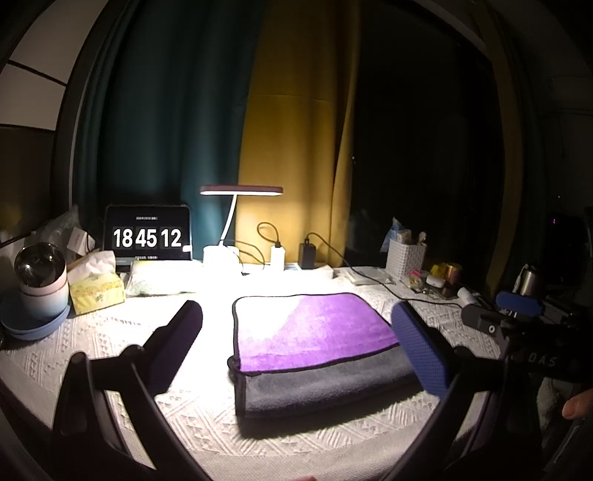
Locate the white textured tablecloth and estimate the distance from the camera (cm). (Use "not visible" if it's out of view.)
<111, 340>, 24.2 cm
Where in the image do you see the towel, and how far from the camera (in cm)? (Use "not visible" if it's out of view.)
<315, 333>, 37.1 cm
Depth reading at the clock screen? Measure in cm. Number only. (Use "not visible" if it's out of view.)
48.8
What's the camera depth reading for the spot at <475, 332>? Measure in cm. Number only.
34.7
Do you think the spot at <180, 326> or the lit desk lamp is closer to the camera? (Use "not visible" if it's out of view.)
spot at <180, 326>
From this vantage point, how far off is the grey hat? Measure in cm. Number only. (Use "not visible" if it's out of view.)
not visible
